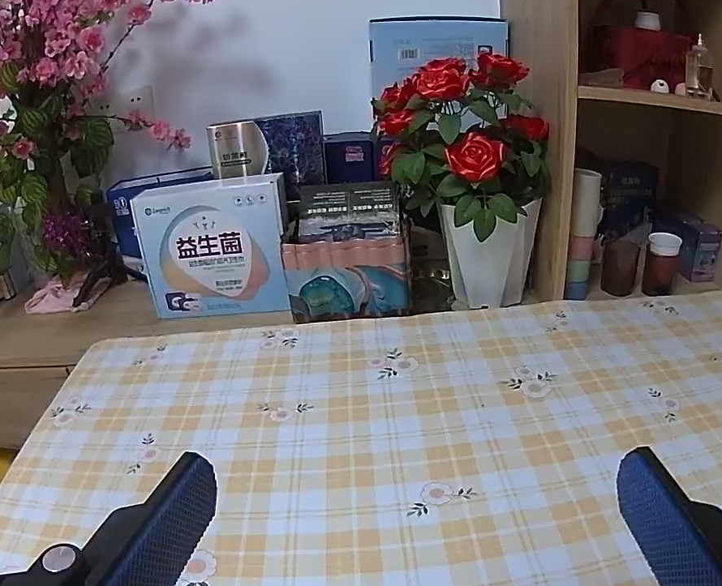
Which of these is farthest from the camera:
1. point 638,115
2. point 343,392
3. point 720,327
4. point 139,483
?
point 638,115

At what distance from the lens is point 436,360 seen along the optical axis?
0.665 m

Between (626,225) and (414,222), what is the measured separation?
1.587 feet

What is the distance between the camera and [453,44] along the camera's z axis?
2.853 feet

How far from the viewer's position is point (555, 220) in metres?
0.748

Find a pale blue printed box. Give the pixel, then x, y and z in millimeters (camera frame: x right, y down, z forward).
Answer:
(209, 250), at (-265, -74, 845)

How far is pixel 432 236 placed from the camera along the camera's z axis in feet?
3.335

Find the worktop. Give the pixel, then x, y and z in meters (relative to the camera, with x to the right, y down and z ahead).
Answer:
(457, 420), at (0.109, 0.146, 0.550)

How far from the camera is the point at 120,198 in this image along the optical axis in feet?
3.216

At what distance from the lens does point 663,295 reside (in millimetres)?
818

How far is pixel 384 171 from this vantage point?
0.822 metres

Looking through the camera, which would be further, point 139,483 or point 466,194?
point 466,194

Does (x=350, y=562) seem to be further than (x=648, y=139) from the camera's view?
No

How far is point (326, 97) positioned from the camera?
100.4 cm

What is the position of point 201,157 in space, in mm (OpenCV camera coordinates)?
(-363, -305, 1061)

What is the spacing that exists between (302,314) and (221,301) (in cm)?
17.5

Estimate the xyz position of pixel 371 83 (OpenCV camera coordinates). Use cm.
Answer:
(1.3, -41.1, 91.8)

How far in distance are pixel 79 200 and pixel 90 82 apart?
0.915ft

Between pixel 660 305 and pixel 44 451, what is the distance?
38.26 inches
